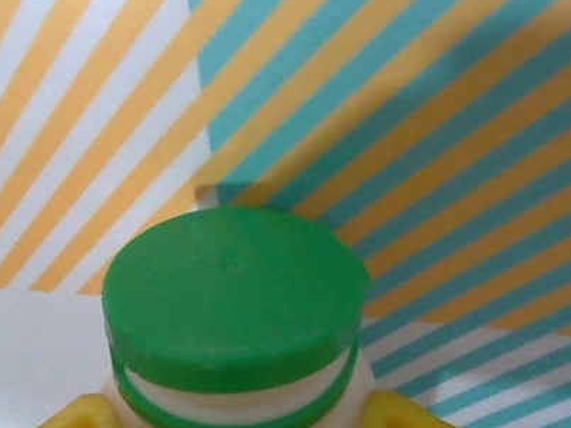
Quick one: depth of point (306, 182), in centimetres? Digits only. 8.8
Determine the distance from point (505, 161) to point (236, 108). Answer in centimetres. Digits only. 3.9
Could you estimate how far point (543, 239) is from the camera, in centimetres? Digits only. 9.0
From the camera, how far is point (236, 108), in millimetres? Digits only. 82
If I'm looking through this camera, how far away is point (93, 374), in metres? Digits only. 0.125
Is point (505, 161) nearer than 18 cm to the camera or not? Yep
